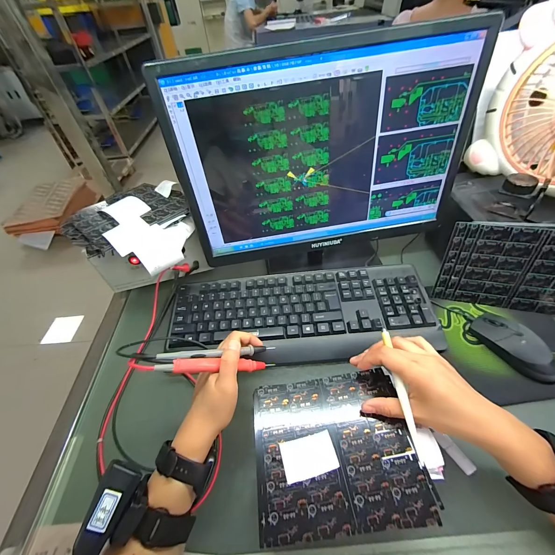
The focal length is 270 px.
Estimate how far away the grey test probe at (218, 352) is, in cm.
32.1
